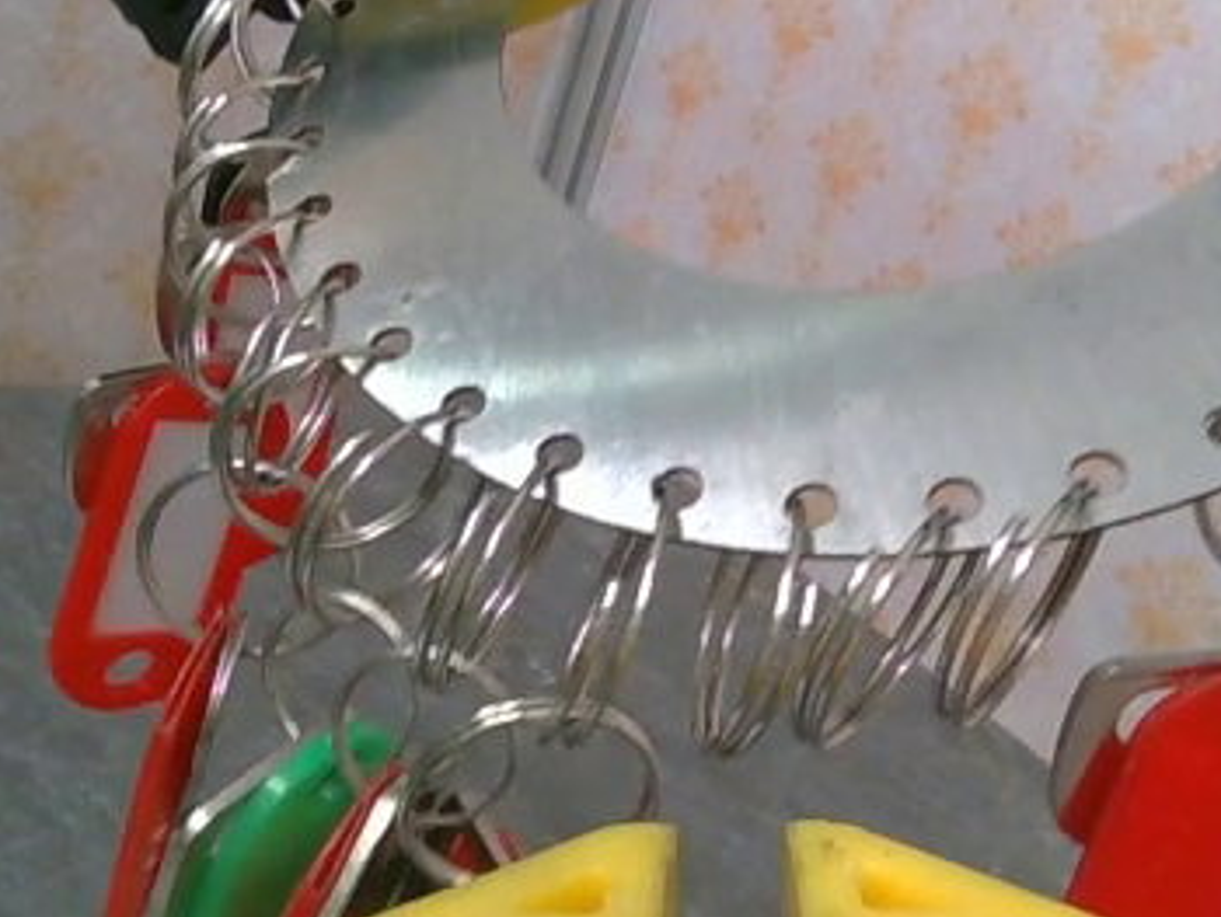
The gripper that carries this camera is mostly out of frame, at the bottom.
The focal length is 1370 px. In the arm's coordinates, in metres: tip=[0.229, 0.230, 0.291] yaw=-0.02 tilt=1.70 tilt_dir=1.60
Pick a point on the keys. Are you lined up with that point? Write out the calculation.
Keys: pixel (1205, 807)
Spot straight below the gripper: below the image
Offset right in the image ~ 0.042 m
Offset up in the image ~ 0.024 m
Image right, in the arm's axes = (cos(yaw), sin(yaw)) = (cos(-0.02), sin(-0.02)) = (1.000, -0.020)
Image up, in the arm's axes = (-sin(yaw), cos(yaw)) = (0.020, 1.000)
Move = offset right * image right + offset up * image up = 0.042 * (1.000, -0.020) + 0.024 * (0.020, 1.000) = (0.042, 0.023) m
Goal = tip + move = (0.229, 0.230) + (0.042, 0.023) = (0.271, 0.253) m
Distance to move = sqrt(0.042**2 + 0.023**2) = 0.048 m
Lined up (within 0.02 m)? 0.048 >= 0.02, so no
